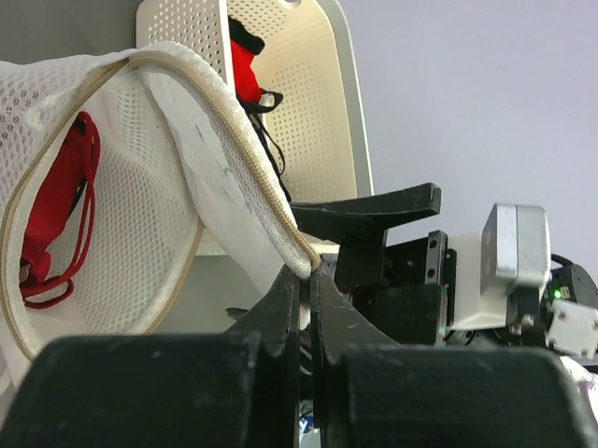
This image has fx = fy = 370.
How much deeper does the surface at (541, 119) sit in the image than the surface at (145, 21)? approx. 5.9in
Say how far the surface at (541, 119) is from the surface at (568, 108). approx. 1.5in
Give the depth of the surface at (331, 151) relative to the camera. approx. 23.1in
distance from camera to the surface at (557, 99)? approx. 22.3in
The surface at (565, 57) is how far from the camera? approx. 21.3in
